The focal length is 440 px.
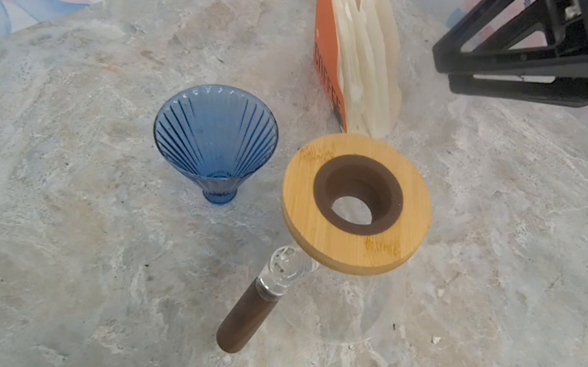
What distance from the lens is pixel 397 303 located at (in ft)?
1.219

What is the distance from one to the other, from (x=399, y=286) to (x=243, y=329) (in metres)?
0.159

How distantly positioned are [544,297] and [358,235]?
243 mm

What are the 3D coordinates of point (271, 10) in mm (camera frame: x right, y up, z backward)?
(-26, 214, -589)

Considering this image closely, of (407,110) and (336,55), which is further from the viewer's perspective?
(407,110)

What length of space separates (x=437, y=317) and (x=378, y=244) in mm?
148

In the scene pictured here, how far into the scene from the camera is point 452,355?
34.9 cm

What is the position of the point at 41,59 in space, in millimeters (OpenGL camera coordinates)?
(-261, 120, -491)

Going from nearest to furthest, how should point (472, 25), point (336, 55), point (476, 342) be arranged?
1. point (472, 25)
2. point (476, 342)
3. point (336, 55)

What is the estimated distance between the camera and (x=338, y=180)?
29.8 centimetres

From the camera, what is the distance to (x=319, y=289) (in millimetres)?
374

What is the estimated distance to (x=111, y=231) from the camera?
1.273ft

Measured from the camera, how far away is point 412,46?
58.1cm

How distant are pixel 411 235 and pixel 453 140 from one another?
262 mm

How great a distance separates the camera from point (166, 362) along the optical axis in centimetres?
33.1

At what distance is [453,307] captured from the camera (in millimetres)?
374

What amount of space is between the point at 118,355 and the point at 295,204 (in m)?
0.176

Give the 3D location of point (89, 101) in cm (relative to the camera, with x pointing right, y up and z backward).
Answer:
(-20.3, 7.7, -46.6)

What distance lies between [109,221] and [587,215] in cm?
48.4

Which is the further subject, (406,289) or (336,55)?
(336,55)

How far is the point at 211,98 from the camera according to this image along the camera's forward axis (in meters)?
0.382

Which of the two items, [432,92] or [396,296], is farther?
[432,92]

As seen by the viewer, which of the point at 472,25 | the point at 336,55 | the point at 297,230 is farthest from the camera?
the point at 336,55
